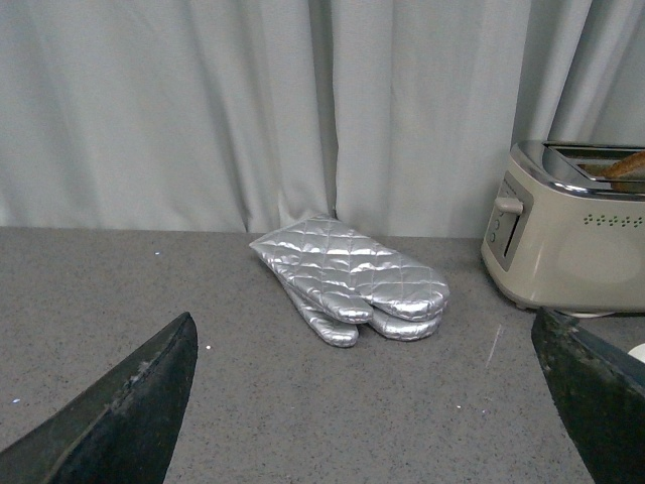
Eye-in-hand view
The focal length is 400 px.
Based on this photo, what's the distance between the pale curtain at x=253, y=112 and pixel x=185, y=200?
=> The distance separating the pale curtain at x=253, y=112 and pixel x=185, y=200 is roughly 18.5 centimetres.
what depth is the pale curtain at x=253, y=112 at
=> The distance between the lens and the pale curtain at x=253, y=112 is 59.6 centimetres.
Need depth of pixel x=95, y=63 from the camera.
=> In camera coordinates, pixel x=95, y=63 has a depth of 54.6 centimetres.
What's the distance from my viewpoint to pixel x=340, y=260?
=> By my estimate, pixel x=340, y=260 is 57.5 centimetres from the camera.
Which object, pixel x=334, y=431 or pixel x=426, y=260, has more distance to the camera?
=> Looking at pixel x=334, y=431 and pixel x=426, y=260, the one further back is pixel x=426, y=260.
Along the viewing direction, how far away is pixel x=63, y=293?
=> Pixel x=63, y=293 is at a depth of 54.2 centimetres.
I want to know how far pixel x=450, y=65 is from the camera.
=> The distance from the camera to pixel x=450, y=65 is 54.6 centimetres.
